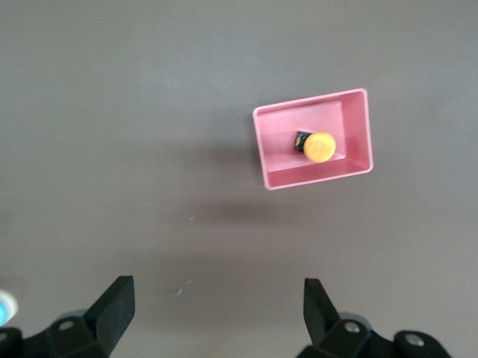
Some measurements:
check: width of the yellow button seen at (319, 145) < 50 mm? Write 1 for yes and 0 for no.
1
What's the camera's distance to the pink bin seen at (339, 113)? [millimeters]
433 mm
